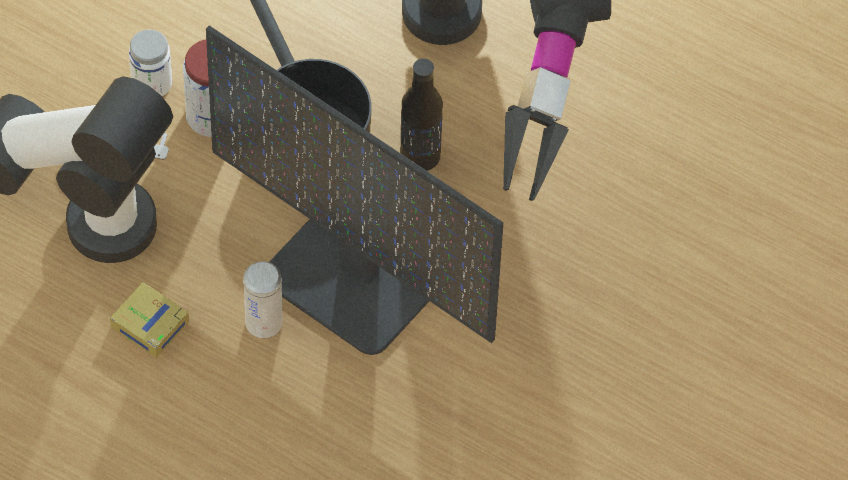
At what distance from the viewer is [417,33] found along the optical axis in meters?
5.510

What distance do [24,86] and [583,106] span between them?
834 mm

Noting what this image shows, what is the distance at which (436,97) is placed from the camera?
5274 mm

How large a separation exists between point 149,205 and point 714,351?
0.844 metres

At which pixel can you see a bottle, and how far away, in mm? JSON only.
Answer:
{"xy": [422, 118], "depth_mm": 5280}

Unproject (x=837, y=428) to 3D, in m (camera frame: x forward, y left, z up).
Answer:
(5.190, -0.585, -0.267)

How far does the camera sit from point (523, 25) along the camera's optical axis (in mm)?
5541

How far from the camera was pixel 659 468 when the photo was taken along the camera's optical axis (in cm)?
515.1

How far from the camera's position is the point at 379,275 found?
5295 mm

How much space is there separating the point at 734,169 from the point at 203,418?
0.880 meters

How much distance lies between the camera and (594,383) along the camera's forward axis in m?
5.220

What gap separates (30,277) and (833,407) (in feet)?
3.831

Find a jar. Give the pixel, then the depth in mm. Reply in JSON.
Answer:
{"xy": [151, 60], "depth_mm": 5369}

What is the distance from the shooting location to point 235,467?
513.9cm

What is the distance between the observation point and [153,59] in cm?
537.0

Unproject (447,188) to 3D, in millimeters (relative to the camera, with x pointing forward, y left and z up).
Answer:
(4897, -31, 69)

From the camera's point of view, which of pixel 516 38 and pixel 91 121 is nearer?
pixel 91 121
